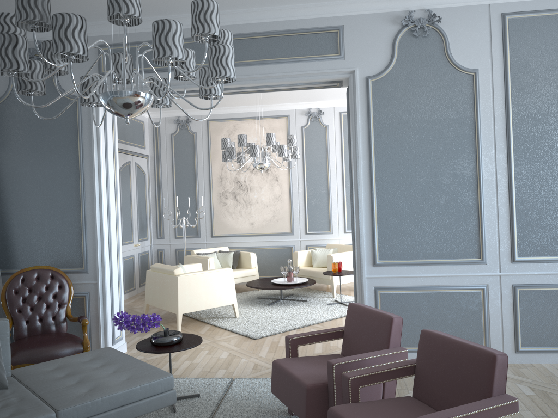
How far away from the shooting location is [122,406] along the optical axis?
235cm

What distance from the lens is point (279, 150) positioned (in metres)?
5.68

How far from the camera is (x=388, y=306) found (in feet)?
12.0

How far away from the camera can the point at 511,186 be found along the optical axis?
3540 millimetres

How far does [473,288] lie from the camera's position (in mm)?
3579

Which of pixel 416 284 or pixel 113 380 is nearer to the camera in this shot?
pixel 113 380

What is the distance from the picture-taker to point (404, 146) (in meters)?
3.64

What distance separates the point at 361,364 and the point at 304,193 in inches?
199

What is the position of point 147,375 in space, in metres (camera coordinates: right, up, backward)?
(-0.69, -0.92, -2.55)

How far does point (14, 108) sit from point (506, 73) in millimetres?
3888

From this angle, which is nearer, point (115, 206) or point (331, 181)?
point (115, 206)

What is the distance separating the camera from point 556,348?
3.51 meters

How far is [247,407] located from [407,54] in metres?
2.72

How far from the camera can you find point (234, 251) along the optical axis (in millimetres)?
6990

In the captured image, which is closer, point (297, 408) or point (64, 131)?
point (297, 408)

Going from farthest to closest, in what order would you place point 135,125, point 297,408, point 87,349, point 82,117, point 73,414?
point 135,125, point 82,117, point 87,349, point 297,408, point 73,414

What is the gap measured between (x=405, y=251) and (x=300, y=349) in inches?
49.2

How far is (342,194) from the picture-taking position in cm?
730

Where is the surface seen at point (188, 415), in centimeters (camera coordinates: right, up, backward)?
(-54, -128, -286)

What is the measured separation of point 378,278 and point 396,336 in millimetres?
1120

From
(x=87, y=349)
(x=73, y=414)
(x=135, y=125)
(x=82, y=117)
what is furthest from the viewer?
(x=135, y=125)

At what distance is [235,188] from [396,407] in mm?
5633

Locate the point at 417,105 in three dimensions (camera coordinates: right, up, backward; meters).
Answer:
(1.04, 0.71, -3.63)
